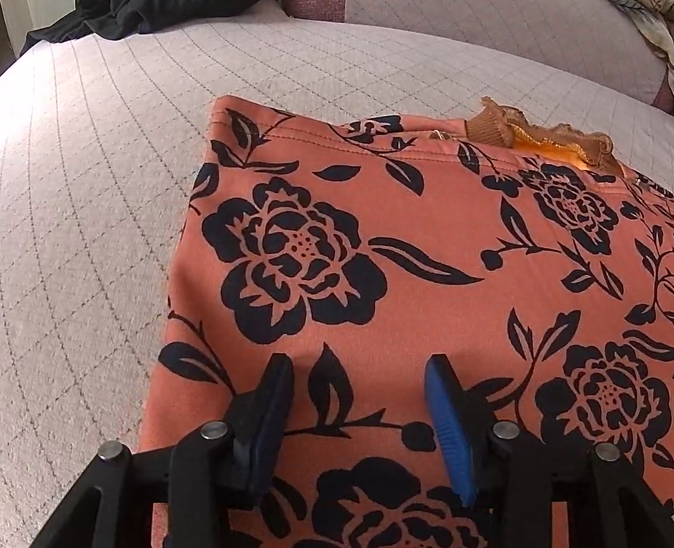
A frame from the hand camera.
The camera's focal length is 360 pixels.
Operator: Which is nearest the camera out of the orange floral garment at (x=416, y=268) and pixel (x=502, y=24)?
Robot: The orange floral garment at (x=416, y=268)
Operator: Which is closer to the camera if you compare pixel (x=104, y=398) and the quilted pink bed at (x=68, y=233)?
Robot: Pixel (x=104, y=398)
Operator: Give me the depth of pixel (x=539, y=294).
Robot: 5.6 inches
Operator: Between pixel (x=328, y=138) and pixel (x=172, y=416), which is nearer the lens?
Robot: Pixel (x=172, y=416)
